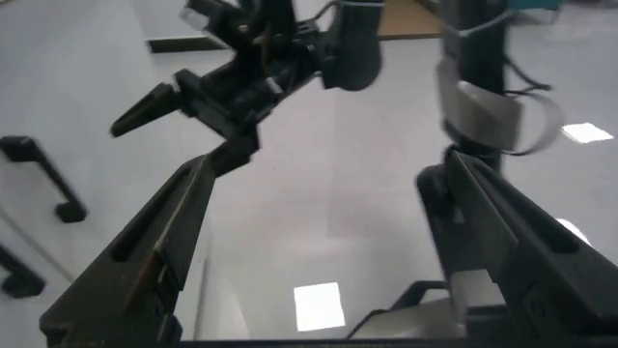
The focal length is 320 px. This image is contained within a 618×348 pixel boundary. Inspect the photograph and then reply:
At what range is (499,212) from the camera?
90 mm

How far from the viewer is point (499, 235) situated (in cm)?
8.7

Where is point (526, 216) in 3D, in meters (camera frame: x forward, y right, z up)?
(0.087, 0.060, -0.010)

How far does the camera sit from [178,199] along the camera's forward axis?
0.310 feet

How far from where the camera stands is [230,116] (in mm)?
303

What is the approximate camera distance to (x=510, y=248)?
0.272 ft

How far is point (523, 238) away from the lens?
3.14 inches

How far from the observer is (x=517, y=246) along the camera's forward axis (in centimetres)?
8.1

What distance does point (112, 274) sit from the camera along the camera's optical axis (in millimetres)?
78

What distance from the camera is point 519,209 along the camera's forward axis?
0.294ft
